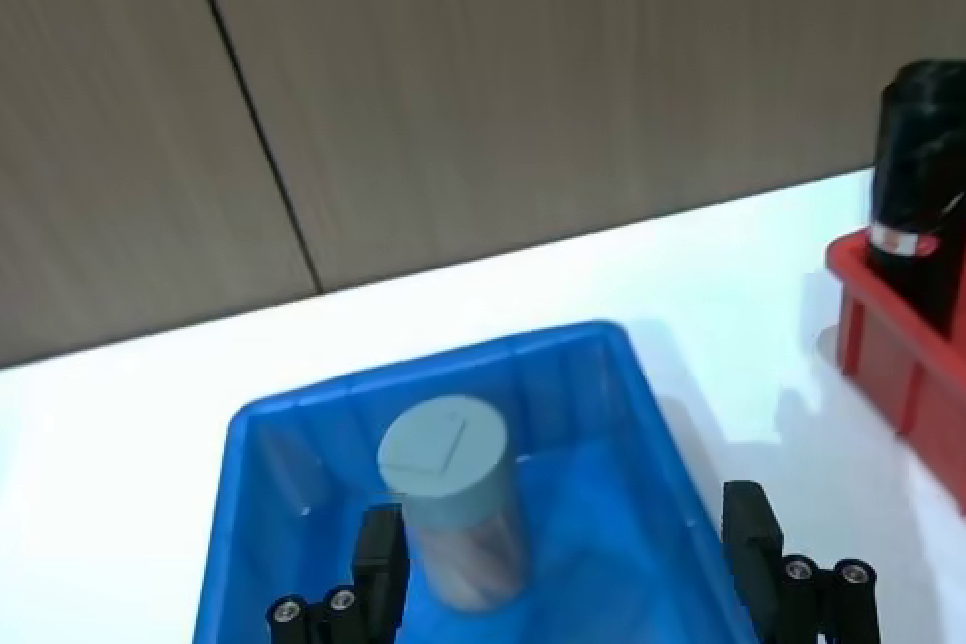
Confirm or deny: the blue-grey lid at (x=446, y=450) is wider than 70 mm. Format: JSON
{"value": false}
